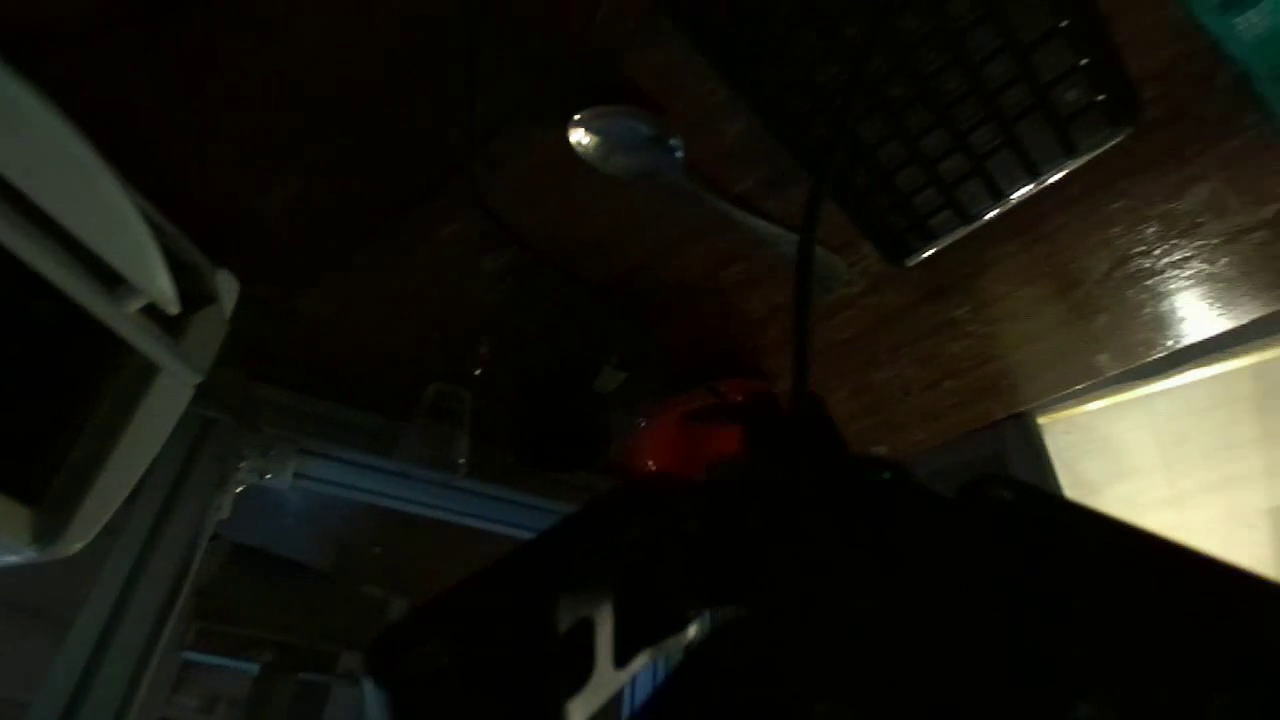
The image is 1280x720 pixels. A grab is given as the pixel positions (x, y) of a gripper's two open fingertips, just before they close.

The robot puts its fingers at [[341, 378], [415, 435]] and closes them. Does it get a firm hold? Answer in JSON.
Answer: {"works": false, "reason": "slips"}

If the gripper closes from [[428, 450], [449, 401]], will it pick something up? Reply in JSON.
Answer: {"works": true}

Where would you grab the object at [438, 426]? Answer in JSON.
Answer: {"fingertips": [[379, 427], [499, 432]]}

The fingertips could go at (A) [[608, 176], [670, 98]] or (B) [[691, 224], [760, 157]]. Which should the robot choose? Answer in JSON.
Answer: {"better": "A", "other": "misses"}

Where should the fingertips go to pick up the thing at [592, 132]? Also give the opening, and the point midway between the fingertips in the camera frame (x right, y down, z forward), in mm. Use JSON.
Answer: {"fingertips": [[586, 181], [686, 86]], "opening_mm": 77, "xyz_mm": [-7, -115, 374]}

